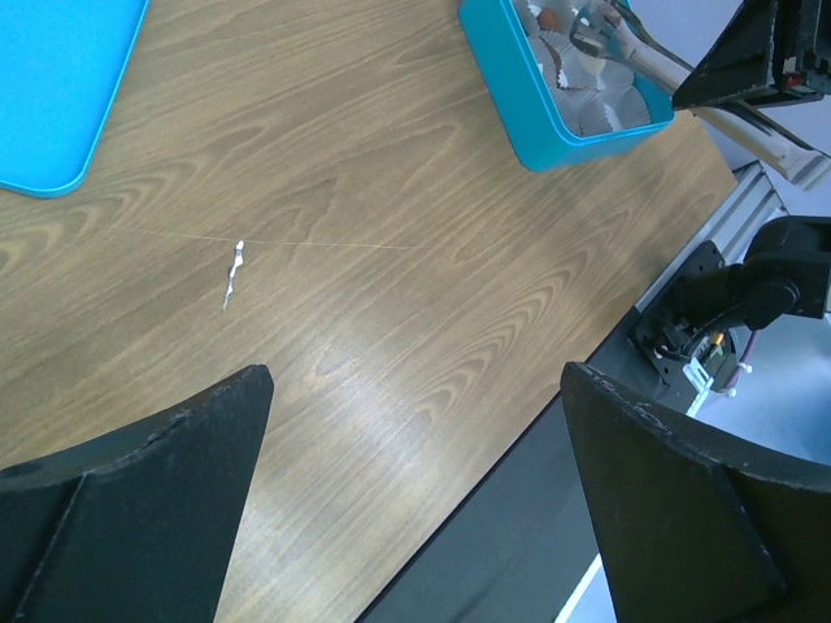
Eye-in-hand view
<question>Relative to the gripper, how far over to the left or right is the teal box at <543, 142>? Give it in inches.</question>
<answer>right by 4.4 inches</answer>
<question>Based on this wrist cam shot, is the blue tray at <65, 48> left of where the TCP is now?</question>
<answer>yes</answer>
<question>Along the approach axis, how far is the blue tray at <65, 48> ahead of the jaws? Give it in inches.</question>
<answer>9.6 inches</answer>
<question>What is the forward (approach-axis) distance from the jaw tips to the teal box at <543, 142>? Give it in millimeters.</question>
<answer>321 millimeters</answer>
